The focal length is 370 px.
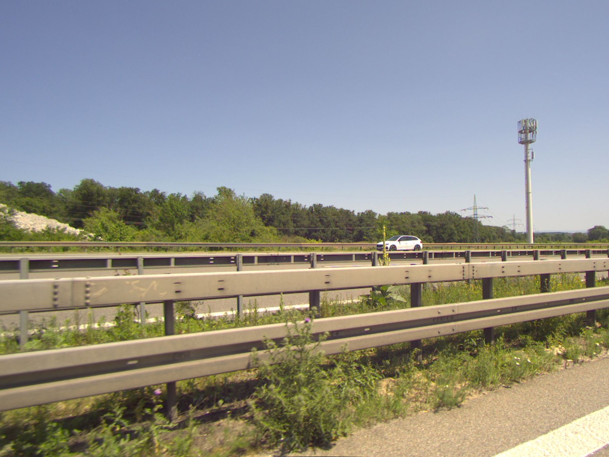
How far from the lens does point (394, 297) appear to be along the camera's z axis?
21.0 feet

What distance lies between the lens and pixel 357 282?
363 cm

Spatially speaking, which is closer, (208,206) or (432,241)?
(432,241)

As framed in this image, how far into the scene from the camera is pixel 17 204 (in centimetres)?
2942

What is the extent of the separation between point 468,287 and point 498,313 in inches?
107

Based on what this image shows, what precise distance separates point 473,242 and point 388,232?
19702mm

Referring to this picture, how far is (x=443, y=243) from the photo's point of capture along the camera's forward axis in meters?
38.6

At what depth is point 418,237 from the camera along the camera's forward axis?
1300 inches

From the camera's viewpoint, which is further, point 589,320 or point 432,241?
point 432,241

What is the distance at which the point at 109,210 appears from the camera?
74.9 m

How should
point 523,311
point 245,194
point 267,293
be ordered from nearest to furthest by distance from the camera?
1. point 267,293
2. point 523,311
3. point 245,194

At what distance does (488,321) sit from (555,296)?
1.45 meters

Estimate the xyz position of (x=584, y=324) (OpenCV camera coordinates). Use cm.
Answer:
(455, 150, 587)

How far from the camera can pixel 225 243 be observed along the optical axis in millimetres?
29795

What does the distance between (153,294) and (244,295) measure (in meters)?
0.71

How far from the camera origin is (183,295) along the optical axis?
9.56 feet

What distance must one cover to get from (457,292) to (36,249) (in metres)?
28.0

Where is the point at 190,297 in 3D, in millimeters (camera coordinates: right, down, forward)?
(-867, 508, 2917)

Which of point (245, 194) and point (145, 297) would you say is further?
point (245, 194)

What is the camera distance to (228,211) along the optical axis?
179ft

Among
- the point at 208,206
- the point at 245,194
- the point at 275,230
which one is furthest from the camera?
the point at 275,230

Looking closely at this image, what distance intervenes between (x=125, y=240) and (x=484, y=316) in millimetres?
27265

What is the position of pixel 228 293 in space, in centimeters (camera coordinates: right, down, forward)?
(-61, 50, 305)
